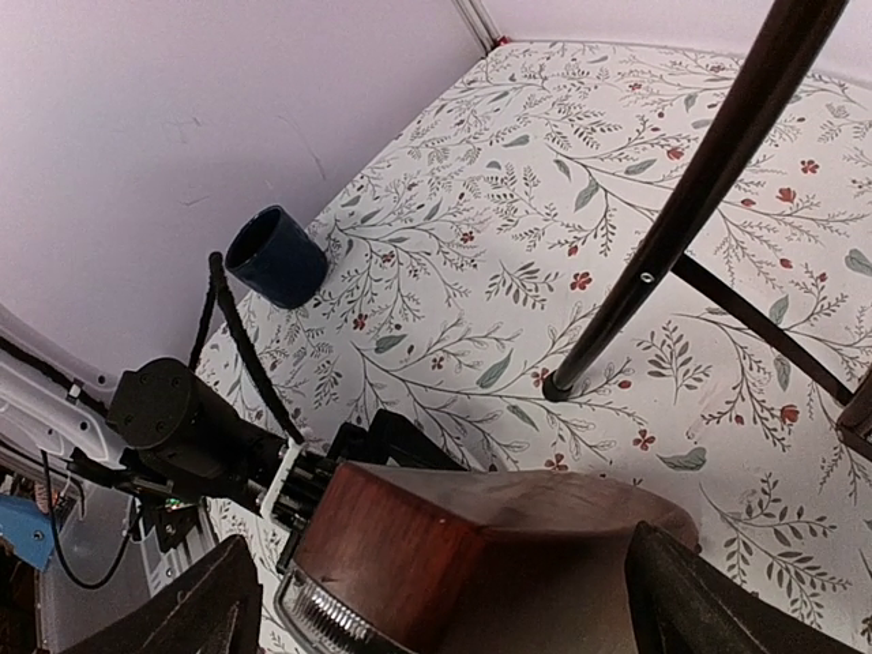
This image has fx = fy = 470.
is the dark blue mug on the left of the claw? yes
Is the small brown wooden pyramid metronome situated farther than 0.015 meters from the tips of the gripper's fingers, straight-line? yes
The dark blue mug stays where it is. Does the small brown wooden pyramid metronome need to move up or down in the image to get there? up
